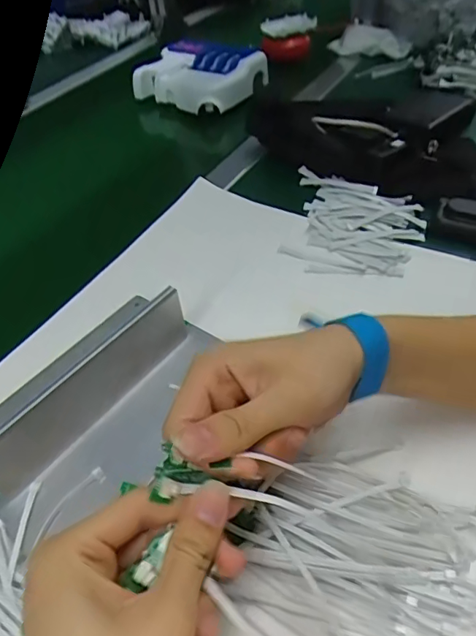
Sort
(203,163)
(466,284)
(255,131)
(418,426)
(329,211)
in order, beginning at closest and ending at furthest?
(418,426) → (466,284) → (329,211) → (255,131) → (203,163)

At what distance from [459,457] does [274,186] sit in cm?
34.9

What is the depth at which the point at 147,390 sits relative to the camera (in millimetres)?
356

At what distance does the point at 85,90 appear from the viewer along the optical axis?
0.81 metres

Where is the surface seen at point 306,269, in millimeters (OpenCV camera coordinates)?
(66, -47, 465)

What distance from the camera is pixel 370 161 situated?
1.778 ft

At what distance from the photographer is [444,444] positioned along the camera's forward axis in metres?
0.33

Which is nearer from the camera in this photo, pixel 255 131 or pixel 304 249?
pixel 304 249

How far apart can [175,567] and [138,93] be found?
0.76 meters

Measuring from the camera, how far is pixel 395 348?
0.987ft

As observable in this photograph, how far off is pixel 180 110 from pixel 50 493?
1.986 feet

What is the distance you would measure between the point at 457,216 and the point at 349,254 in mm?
112

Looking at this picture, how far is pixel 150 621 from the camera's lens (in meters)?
0.18

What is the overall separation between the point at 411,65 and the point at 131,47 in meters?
0.56

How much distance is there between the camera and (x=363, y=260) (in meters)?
0.47

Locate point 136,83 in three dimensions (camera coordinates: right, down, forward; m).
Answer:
(-0.164, -0.376, 0.778)

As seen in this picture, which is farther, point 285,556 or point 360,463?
point 360,463

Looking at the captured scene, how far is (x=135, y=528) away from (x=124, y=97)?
2.470 ft

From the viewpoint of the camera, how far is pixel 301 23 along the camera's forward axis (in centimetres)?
83.1

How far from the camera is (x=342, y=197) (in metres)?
0.54

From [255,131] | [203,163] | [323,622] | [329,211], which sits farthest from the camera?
[203,163]

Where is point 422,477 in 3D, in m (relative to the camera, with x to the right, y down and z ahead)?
(0.120, 0.104, 0.315)

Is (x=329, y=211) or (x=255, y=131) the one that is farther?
(x=255, y=131)
